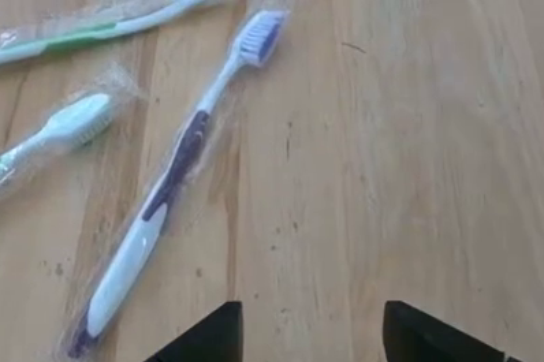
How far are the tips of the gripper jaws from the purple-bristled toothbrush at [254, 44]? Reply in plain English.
0.155m, roughly.
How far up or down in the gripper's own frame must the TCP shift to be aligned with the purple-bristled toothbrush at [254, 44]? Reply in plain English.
Move 0.071m up.
